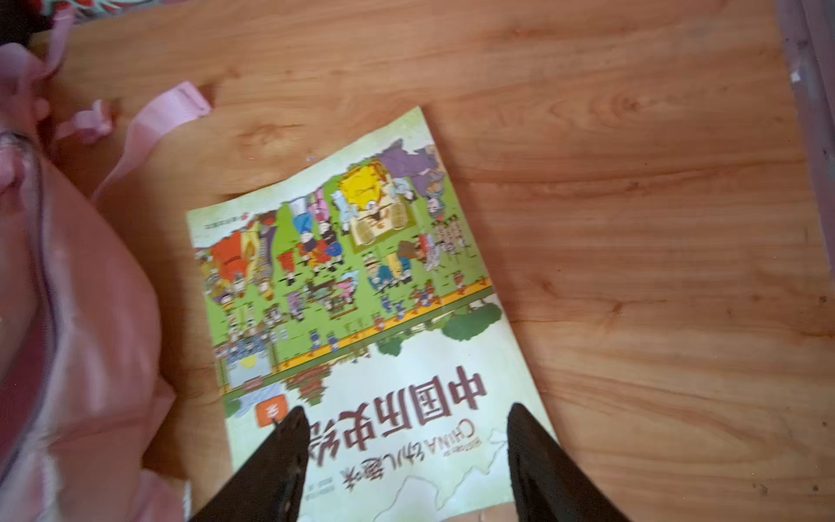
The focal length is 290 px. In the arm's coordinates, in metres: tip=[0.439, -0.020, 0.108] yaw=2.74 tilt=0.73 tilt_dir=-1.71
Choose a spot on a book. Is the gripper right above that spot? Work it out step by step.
Book: at (361, 327)
Spot straight below the gripper: (436, 374)
Offset right in the image ≈ -0.050 m
Offset up in the image ≈ 0.026 m
Image right, in the arm's axes = (cos(yaw), sin(yaw)) = (cos(2.74), sin(2.74)) = (-0.920, 0.391)
Image up, in the arm's axes = (-sin(yaw), cos(yaw)) = (-0.391, -0.920)
Move = offset right × image right + offset up × image up = -0.050 × (-0.920, 0.391) + 0.026 × (-0.391, -0.920) = (0.036, -0.043) m
Goal = tip + move = (0.439, -0.020) + (0.036, -0.043) = (0.475, -0.063) m
Length of the move = √(0.036² + (-0.043)²) = 0.056 m
Lined up (within 0.02 m)? 0.056 ≥ 0.02, so no
